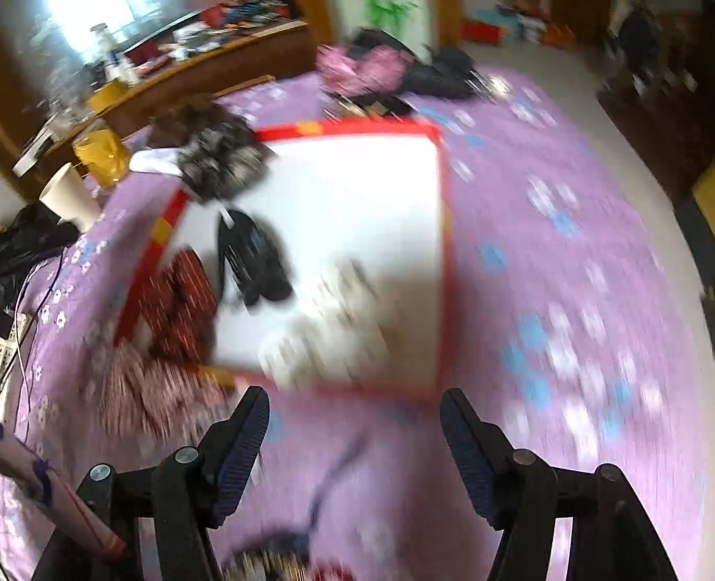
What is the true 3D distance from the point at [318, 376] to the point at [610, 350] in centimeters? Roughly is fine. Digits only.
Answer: 21
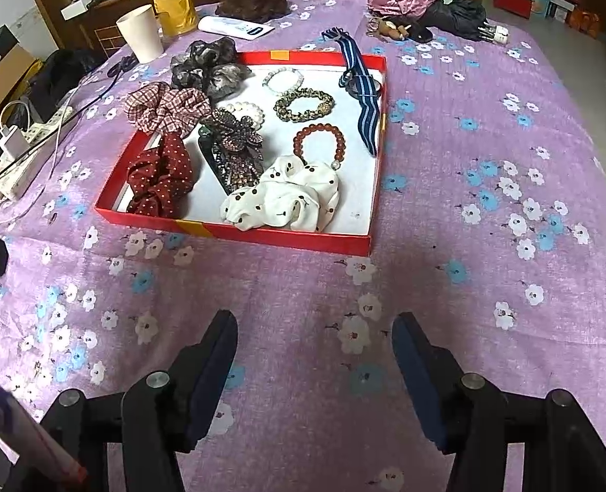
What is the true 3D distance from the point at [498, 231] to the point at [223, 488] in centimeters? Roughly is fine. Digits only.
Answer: 29
